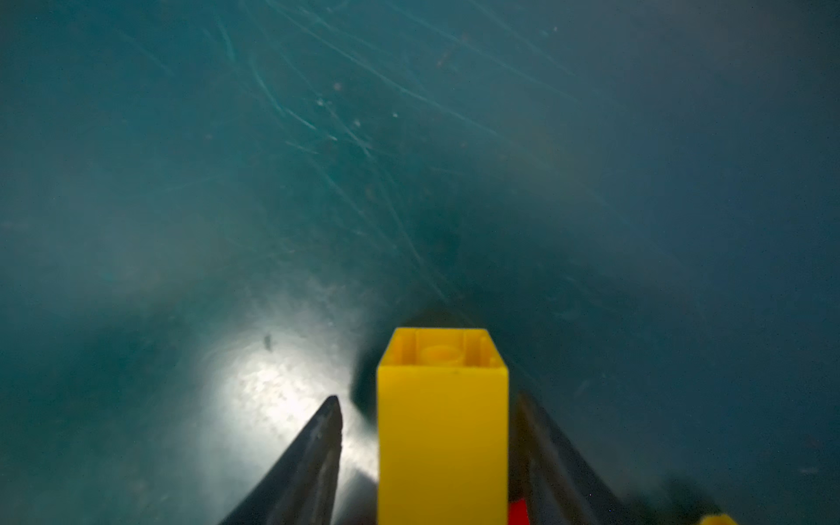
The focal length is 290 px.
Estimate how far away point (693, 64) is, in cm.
9.7
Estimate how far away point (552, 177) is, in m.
0.099
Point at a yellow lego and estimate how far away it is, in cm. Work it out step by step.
Pixel: (441, 372)
Endpoints: (378, 426), (507, 426)
Span in the image = 507 - 378 = 129 px
True span ~ 3.0 cm
Distance = focal length * true span / span in the image = 290 * 3.0 / 129 = 6.7 cm
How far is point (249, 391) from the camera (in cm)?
10.4
